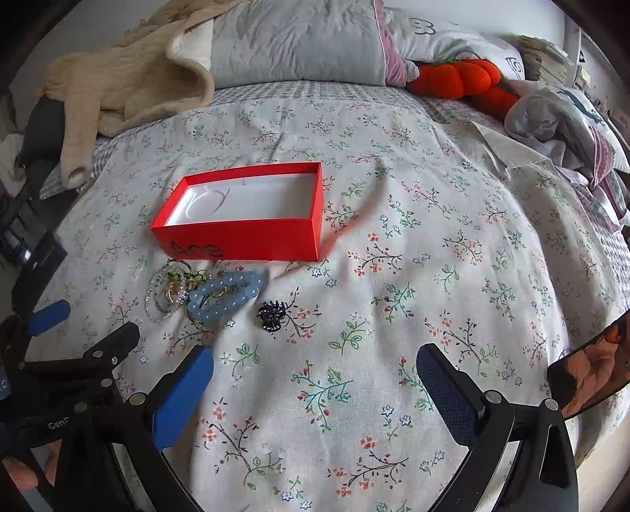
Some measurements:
> How far from the camera would you say the red box at (240, 221) is? A rough figure will do. Use a full sentence.
Measured from the camera, the red box at (240, 221) is 20 centimetres away.
> Let me know the depth of the surface at (430, 259). A rough figure will do. Use a full sentence.
The surface at (430, 259) lies at roughly 24 centimetres from the camera.
> Depth of the bedspread at (394, 276) from the viewer? A rough figure will do. Use a full sentence.
The depth at the bedspread at (394, 276) is 23 centimetres.
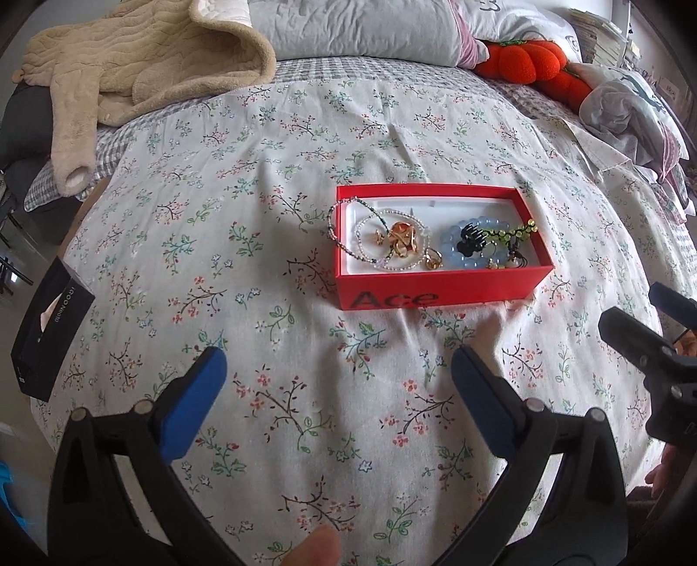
> How far from the camera would you say the red box at (440, 290) is? A rough figure will do. Use a full sentence.
Measured from the camera, the red box at (440, 290) is 19 centimetres away.
> Let me know the depth of the gold ornament at (401, 242). A rough figure will do. Use a full sentence.
The gold ornament at (401, 242) lies at roughly 21 centimetres from the camera.
> Depth of the surface at (305, 256) from the viewer? A rough figure will do. Use a full sentence.
The depth at the surface at (305, 256) is 24 centimetres.
